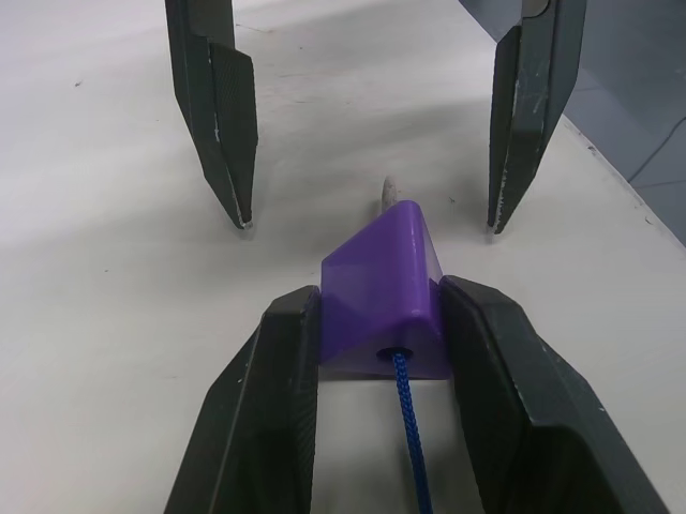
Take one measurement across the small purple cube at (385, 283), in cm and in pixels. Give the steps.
Actual span ≈ 3.7 cm
Opposite edges: (385, 211), (385, 377)
Apparent span = 377 - 211 = 166 px
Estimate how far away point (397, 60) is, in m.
0.18
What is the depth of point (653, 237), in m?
0.11
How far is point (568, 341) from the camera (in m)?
0.10
